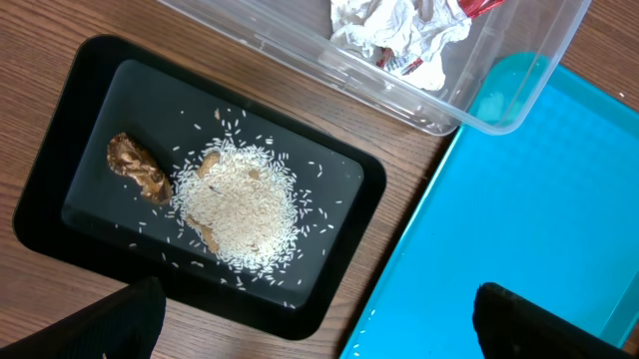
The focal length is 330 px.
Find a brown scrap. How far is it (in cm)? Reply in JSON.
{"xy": [132, 163], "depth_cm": 27.3}
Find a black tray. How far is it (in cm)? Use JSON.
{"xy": [132, 94], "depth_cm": 28.6}
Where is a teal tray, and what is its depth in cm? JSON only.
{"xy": [524, 220], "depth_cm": 35.1}
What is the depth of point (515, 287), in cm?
36.1
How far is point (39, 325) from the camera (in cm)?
30.5
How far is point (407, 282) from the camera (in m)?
0.345
